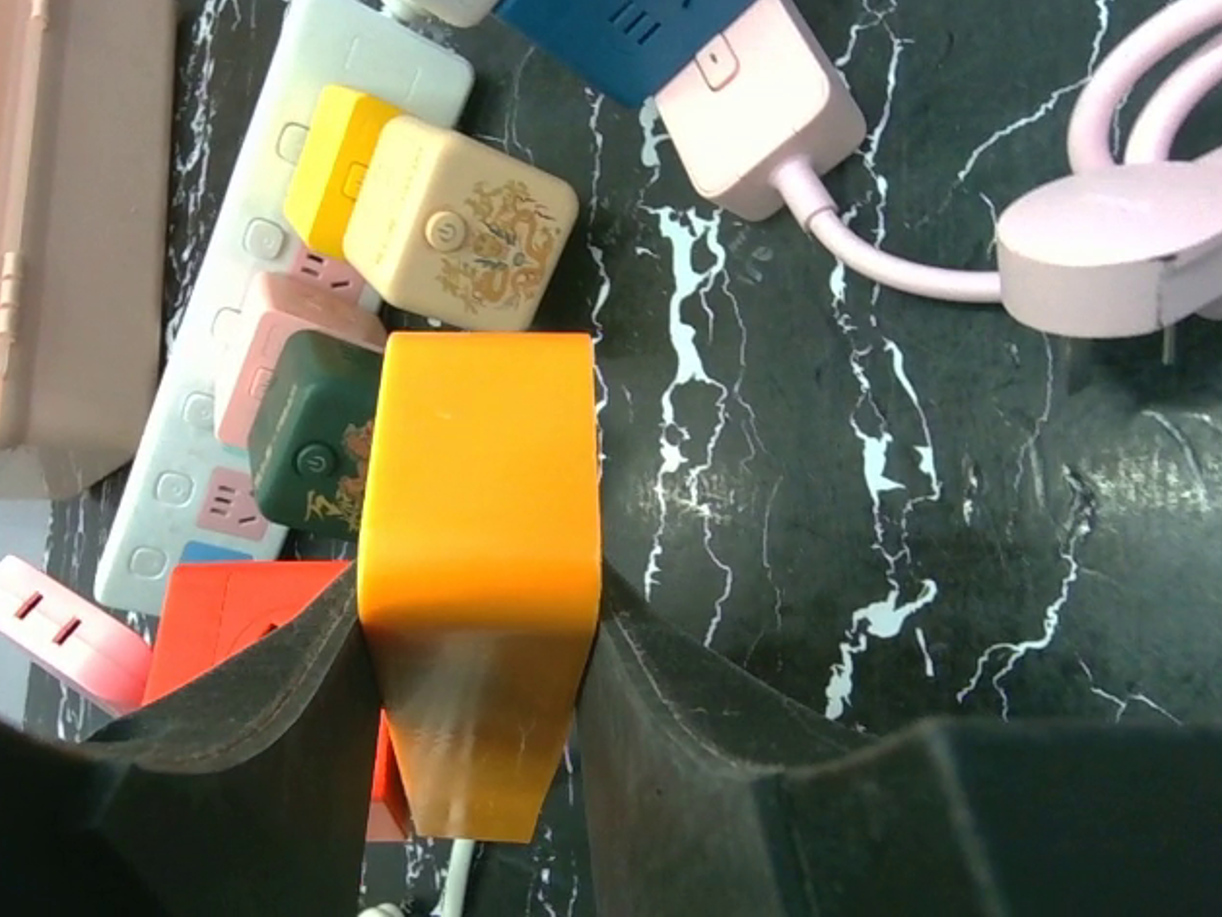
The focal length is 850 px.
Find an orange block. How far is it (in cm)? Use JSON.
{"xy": [478, 568], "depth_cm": 10.8}
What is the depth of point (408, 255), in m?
0.263
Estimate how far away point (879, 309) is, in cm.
22.4
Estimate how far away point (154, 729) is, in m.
0.072
